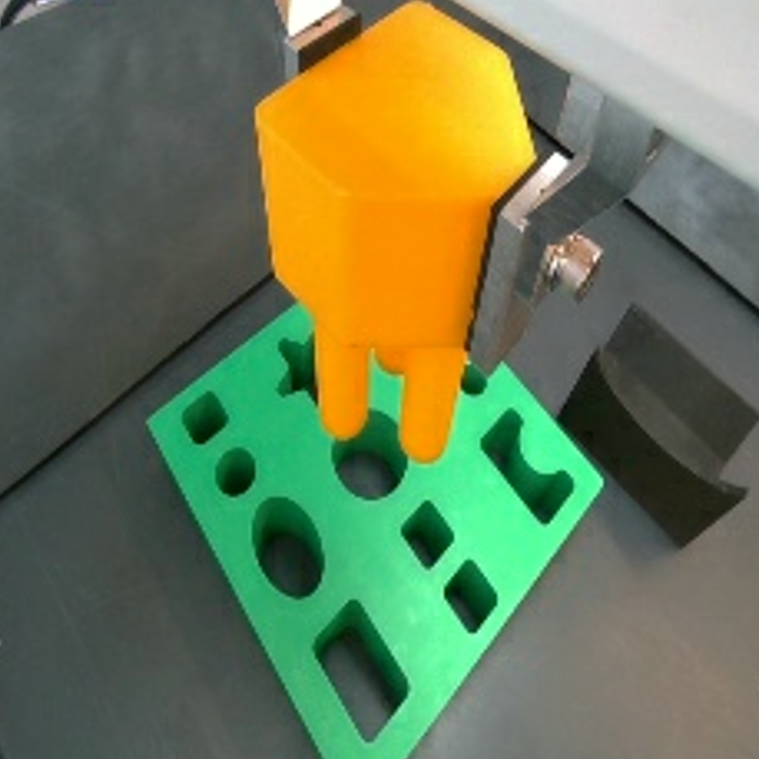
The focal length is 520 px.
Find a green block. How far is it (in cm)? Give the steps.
Pixel: (352, 558)
Opposite edges: (247, 614), (529, 394)
Size in pixels = √((529 − 247)² + (614 − 394)²) = 358 px
Actual size ≈ 22.7 cm
Distance = focal length × actual size ÷ size in pixels = 520 × 22.7 ÷ 358 = 33.0 cm
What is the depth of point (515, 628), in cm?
36.1
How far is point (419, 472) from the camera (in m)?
0.353
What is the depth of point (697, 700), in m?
0.349
